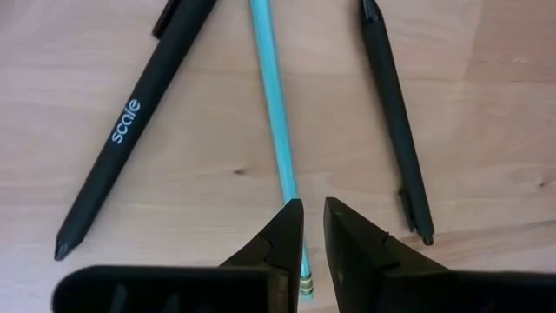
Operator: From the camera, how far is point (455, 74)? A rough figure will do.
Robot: about 142 mm
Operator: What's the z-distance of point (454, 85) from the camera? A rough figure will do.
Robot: about 144 mm
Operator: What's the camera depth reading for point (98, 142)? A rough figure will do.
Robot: about 116 mm
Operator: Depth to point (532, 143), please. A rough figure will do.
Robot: about 171 mm
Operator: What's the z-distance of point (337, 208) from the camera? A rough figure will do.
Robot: about 91 mm
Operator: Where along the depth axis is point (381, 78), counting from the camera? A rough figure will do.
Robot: about 127 mm
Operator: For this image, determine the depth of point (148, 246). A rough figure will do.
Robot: about 139 mm
